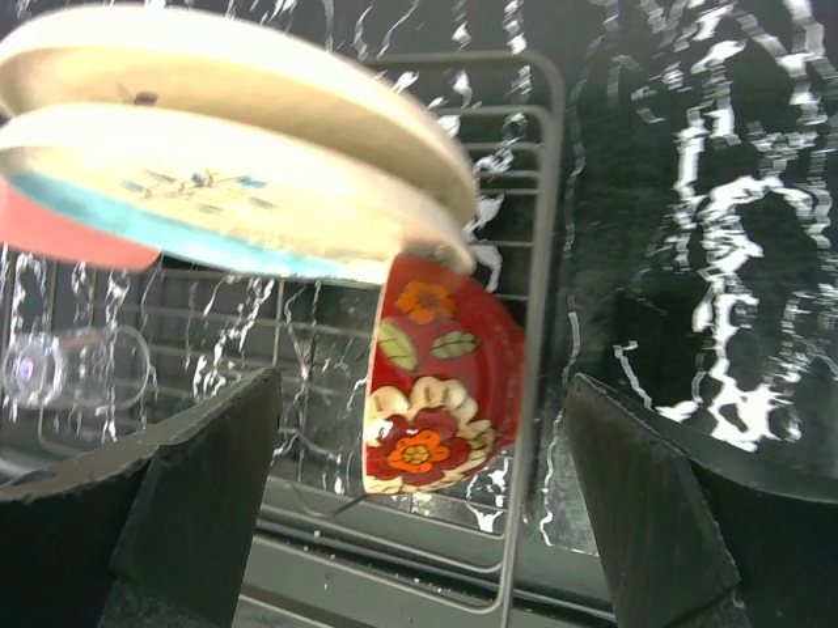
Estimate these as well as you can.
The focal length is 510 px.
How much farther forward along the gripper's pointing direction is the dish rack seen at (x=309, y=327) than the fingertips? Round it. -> Roughly 15 centimetres ahead of the tips.
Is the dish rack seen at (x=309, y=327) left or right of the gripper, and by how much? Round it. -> 8 centimetres left, more or less.
